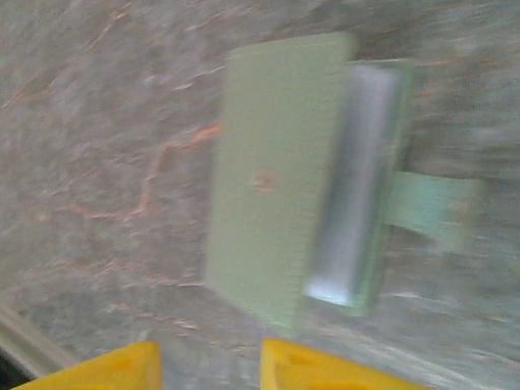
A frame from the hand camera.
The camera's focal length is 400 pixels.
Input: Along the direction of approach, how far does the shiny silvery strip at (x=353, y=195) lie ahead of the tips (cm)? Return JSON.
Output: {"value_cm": 8.6}
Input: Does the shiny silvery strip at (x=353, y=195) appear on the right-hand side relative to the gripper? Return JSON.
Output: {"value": true}
